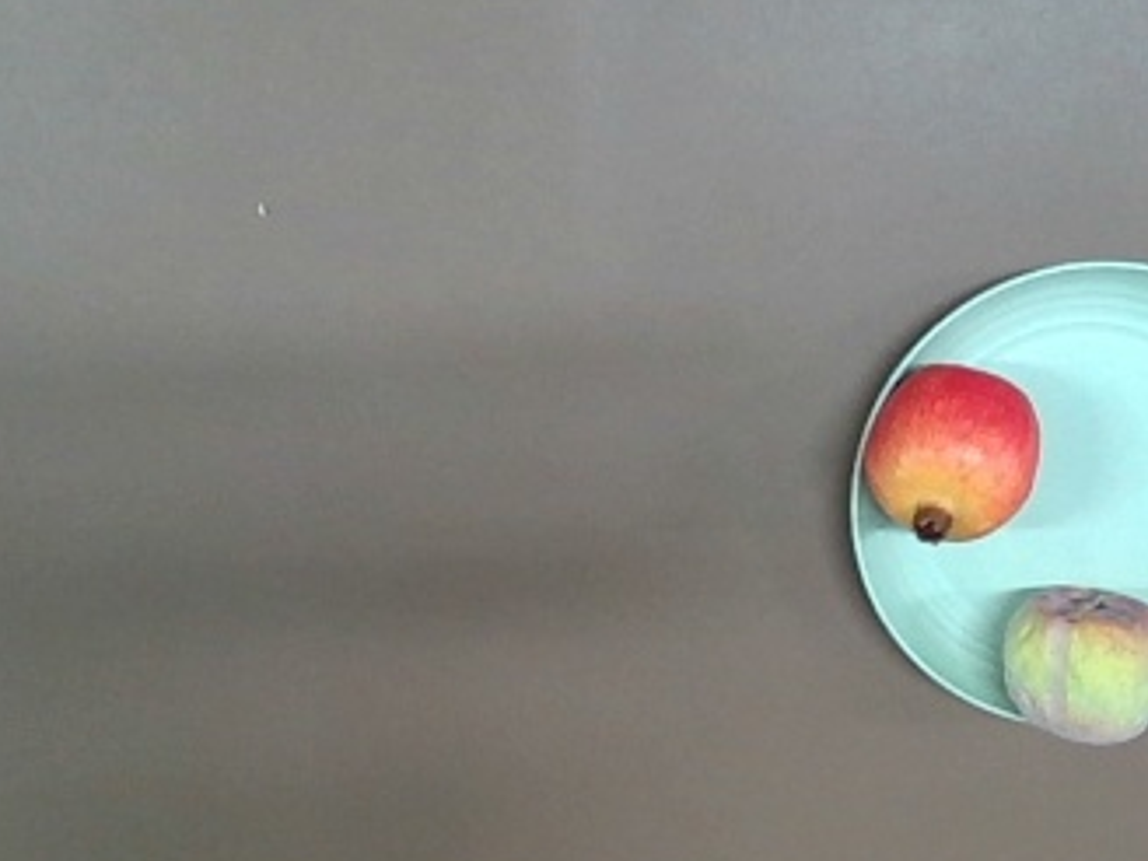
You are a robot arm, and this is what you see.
**To move the pomegranate toward the middle of the image, do I slide it left or right?**
Left

**In pixel coordinates with the origin at the top-left and y increasing downward, which has the larger y value: the pomegranate or the tan fruit at pixel (1086, 659)?**
The tan fruit

**Mirror this picture across its horizontal midline: is the pomegranate now right or left of centre?**
Right

**If you read the image row by row starting at the bottom edge, which of the pomegranate or the tan fruit at pixel (1086, 659) comes up first?**
The tan fruit

